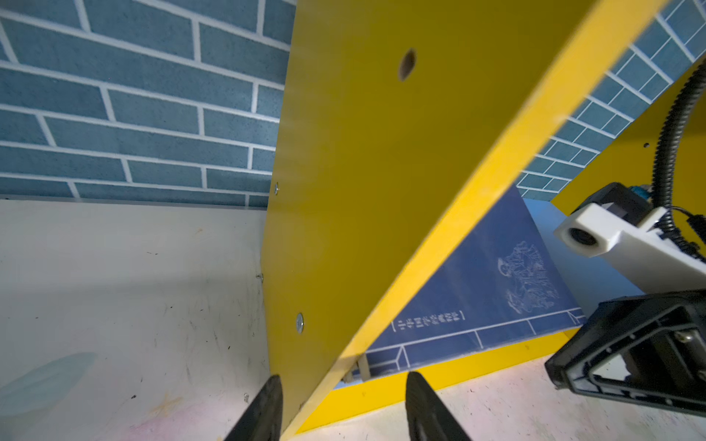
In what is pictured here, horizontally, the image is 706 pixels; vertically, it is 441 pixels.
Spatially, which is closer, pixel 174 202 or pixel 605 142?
pixel 174 202

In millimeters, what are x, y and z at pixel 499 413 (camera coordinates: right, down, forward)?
(195, 201, 308)

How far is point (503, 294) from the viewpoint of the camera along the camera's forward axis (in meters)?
0.157

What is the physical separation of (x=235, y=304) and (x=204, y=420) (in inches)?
4.28

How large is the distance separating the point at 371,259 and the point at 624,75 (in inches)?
29.43

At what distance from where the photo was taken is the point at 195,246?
32.6 cm

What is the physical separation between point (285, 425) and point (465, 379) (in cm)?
24.5

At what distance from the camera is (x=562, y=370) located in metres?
0.162

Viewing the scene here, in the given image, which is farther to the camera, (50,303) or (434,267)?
(50,303)

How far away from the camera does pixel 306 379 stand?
141 mm

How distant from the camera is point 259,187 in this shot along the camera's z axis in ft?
1.367

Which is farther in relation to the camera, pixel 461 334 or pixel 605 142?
pixel 605 142

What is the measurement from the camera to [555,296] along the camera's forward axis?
0.570 feet

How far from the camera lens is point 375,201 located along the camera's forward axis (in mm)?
76

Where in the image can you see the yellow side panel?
(363,172)

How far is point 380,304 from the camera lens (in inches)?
2.99

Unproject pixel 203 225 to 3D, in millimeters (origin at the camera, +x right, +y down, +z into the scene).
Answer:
(-199, -21, 353)

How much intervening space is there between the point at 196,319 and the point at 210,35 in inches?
11.28
